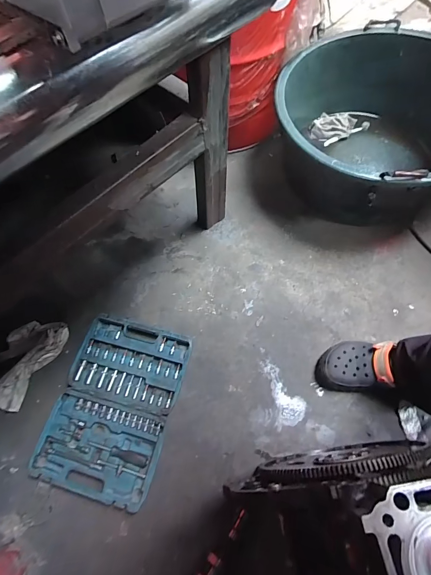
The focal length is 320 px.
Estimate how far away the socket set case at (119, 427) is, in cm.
76.4
